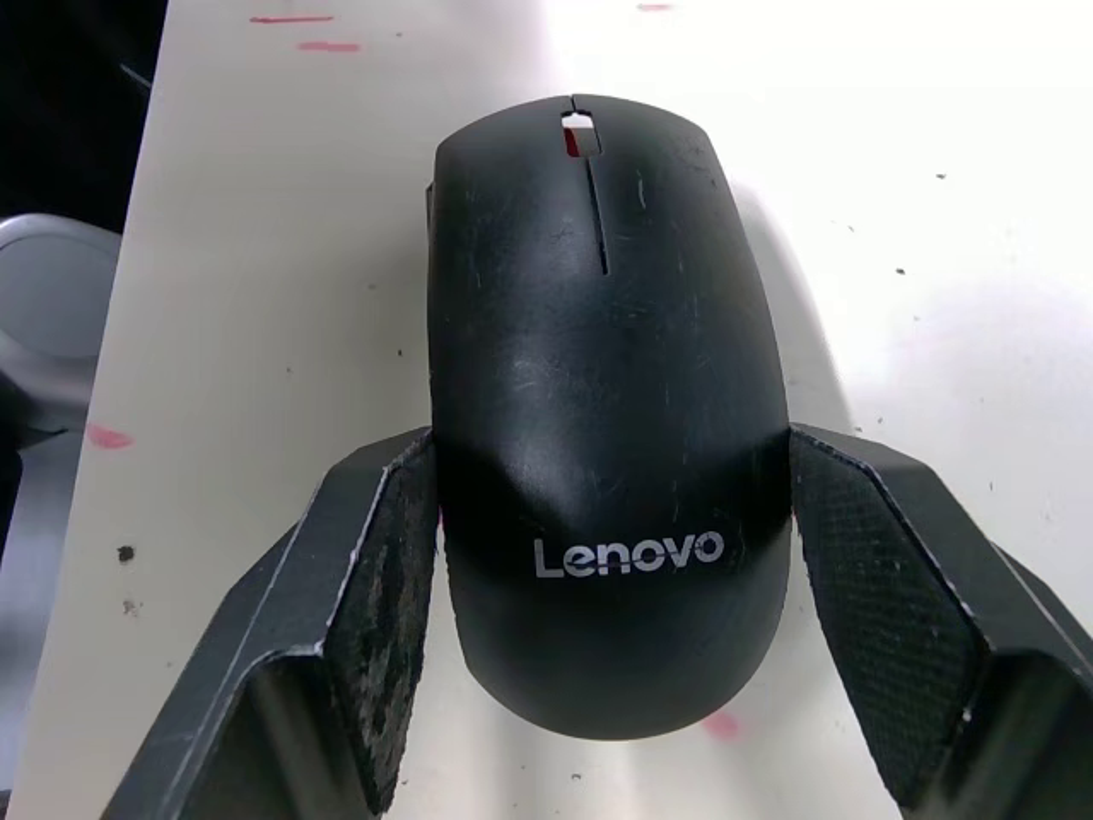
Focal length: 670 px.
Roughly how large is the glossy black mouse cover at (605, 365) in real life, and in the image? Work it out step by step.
Physical size ≈ 10.3 cm
Edges: (585, 95), (634, 737)
Size in the image = √((634 - 585)² + (737 - 95)²) = 644 px
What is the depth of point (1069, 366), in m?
0.134
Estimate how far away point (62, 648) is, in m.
0.118
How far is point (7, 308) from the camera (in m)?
0.259
